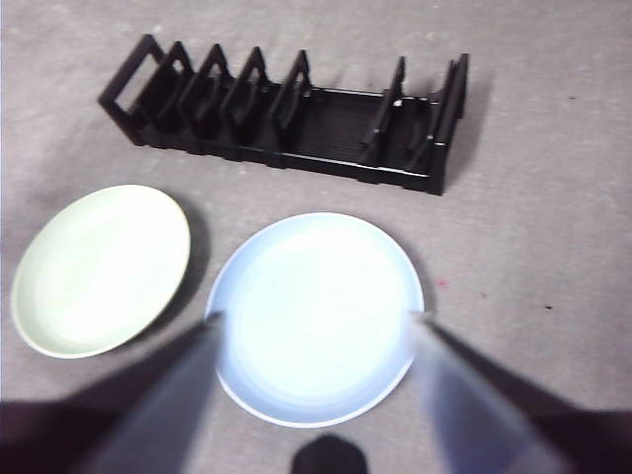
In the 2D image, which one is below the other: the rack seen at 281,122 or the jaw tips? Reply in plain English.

In the 2D image, the jaw tips are below the rack seen at 281,122.

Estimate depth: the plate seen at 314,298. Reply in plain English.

Relative to the camera, the plate seen at 314,298 sits at a depth of 42.8 centimeters.

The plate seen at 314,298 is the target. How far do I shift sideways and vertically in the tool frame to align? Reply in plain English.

To center the plate seen at 314,298 on the tool axis, the gripper moves 0.8 centimeters to the left and 13.9 centimeters down.

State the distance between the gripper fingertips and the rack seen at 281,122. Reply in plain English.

The distance separating the rack seen at 281,122 from the fingertips is 39.4 centimeters.

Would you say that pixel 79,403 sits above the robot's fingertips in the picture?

No.

